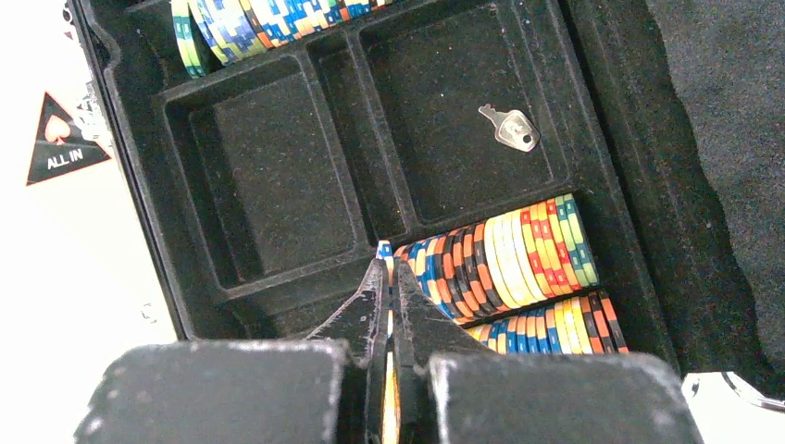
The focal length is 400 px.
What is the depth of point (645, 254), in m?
0.157
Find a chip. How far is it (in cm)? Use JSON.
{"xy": [570, 207], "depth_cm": 15.8}
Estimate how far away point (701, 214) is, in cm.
15.3
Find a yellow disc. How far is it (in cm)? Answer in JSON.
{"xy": [500, 286], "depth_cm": 15.7}
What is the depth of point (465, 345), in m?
0.074
